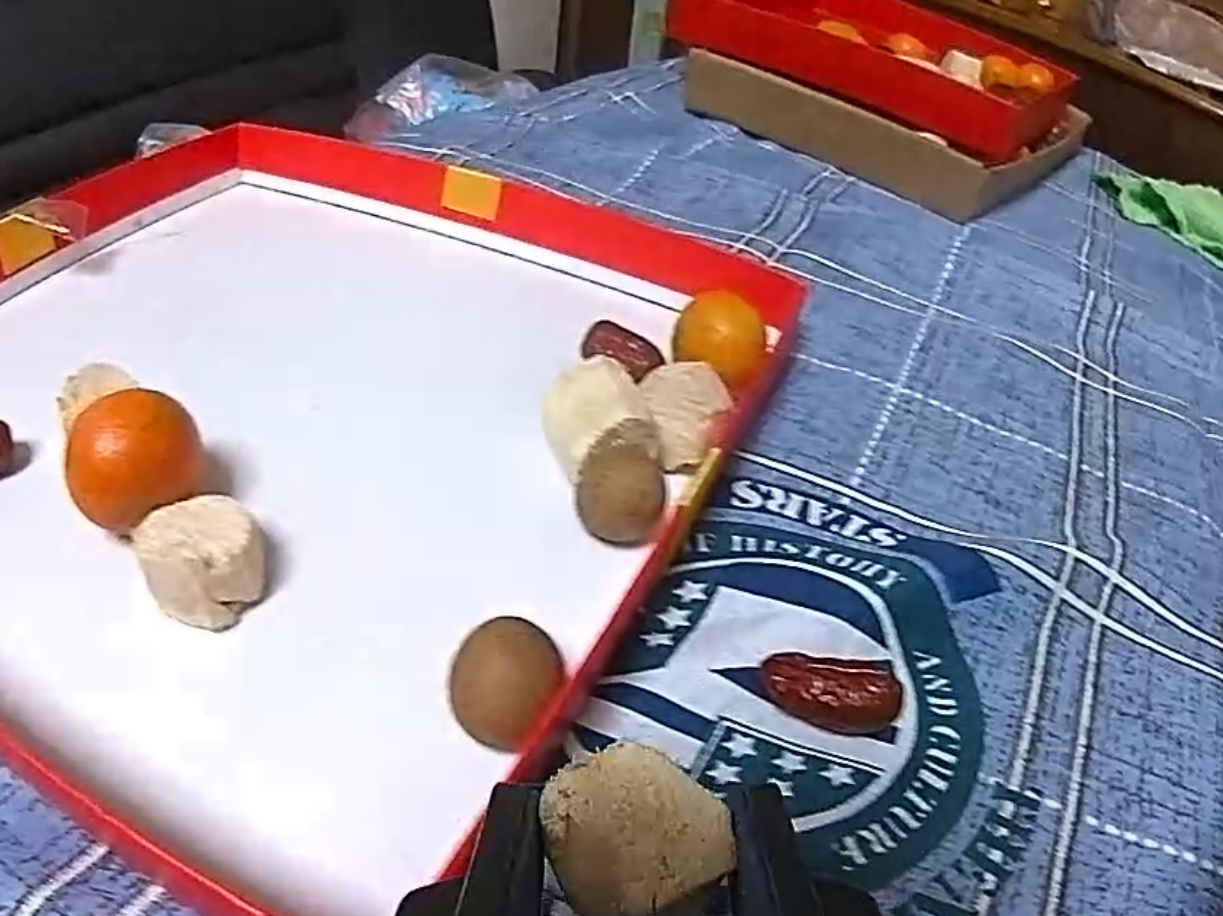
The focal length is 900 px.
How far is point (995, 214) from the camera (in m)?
0.462
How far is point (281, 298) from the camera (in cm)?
27.9
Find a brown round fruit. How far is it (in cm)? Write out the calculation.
Position in the image: (507, 683)
Endpoints: (466, 732), (538, 626)
Size in the image = √((538 − 466)² + (732 − 626)²) = 128 px
Real size ≈ 2.5 cm
Distance from the camera = focal length × real size ÷ size in the image = 900 × 2.5 ÷ 128 = 17.6 cm
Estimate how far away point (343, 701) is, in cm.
17.6
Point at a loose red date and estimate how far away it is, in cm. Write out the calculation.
Position in the image: (831, 690)
Endpoints: (762, 687), (904, 702)
Size in the image = √((904 − 762)² + (702 − 687)²) = 143 px
Real size ≈ 3.2 cm
Distance from the camera = focal length × real size ÷ size in the image = 900 × 3.2 ÷ 143 = 20.1 cm
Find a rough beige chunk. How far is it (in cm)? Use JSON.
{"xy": [638, 849], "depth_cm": 11.4}
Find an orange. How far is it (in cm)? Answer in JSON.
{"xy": [134, 455], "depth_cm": 17.6}
